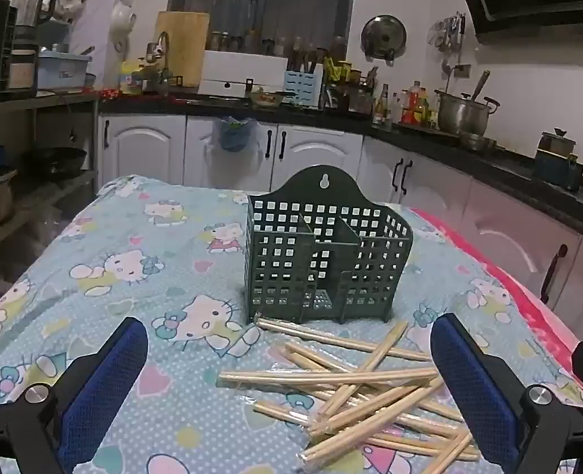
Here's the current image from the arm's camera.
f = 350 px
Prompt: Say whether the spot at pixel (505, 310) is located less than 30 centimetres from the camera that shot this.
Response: no

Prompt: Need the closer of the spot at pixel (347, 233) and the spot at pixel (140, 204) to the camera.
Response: spot at pixel (347, 233)

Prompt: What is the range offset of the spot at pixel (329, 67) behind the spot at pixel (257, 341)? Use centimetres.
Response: 149.3

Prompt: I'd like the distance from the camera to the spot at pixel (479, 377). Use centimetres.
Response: 7.9

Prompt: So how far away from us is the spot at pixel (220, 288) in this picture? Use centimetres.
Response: 42.2

